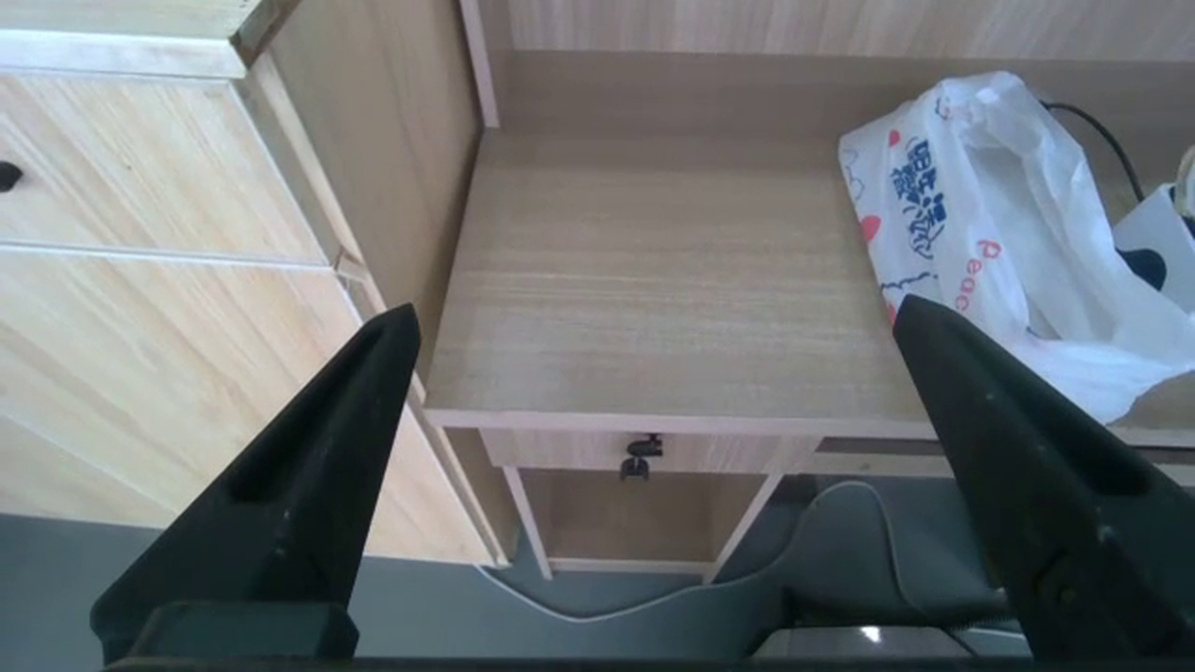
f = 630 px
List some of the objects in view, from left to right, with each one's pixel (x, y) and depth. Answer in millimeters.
1. wooden drawer cabinet: [105, 163], 326 mm
2. white plastic bag: [970, 196], 423 mm

